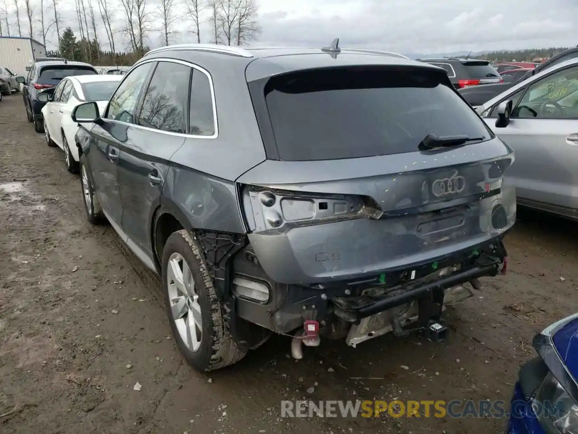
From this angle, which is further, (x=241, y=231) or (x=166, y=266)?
(x=166, y=266)

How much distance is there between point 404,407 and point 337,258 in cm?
107

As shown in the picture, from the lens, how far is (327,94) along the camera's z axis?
2461 millimetres

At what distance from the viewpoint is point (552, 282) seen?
4.03 metres

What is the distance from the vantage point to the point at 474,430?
2.45m

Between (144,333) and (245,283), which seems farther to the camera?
(144,333)

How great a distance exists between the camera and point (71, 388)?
108 inches

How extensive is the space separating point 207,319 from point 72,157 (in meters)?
6.21

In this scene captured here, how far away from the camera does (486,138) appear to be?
9.23 feet

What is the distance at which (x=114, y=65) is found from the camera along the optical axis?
147 feet

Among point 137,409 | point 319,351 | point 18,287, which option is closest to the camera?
point 137,409

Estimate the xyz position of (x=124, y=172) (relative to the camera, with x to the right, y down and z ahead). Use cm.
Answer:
(-122, -33, 347)

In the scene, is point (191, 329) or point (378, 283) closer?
point (378, 283)

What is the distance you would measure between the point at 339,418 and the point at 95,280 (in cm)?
259

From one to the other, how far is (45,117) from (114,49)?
1678 inches

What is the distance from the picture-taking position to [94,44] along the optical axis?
169 feet

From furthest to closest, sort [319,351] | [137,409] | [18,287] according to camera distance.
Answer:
[18,287], [319,351], [137,409]

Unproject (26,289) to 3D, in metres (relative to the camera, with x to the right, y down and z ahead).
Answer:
(-2.20, 0.61, 3.94)

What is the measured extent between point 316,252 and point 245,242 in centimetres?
35

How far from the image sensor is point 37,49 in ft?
138

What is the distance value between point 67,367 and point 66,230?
2.75 m

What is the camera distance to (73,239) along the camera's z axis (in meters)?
5.04

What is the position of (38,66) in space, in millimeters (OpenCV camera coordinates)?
(-6910, -4148, 12898)
